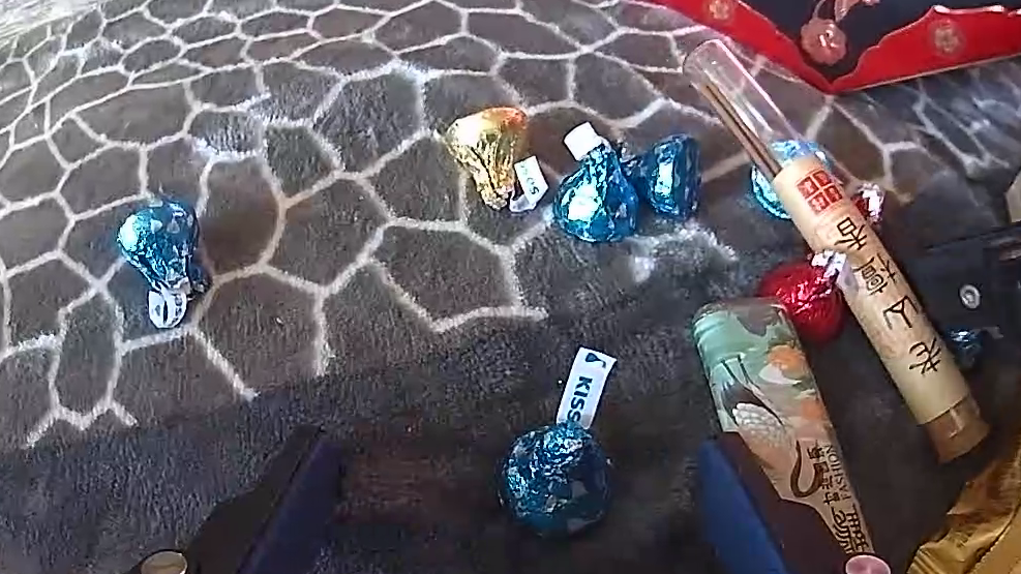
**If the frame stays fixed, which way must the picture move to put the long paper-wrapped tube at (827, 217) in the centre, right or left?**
left

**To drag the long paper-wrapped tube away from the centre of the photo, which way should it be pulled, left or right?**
right

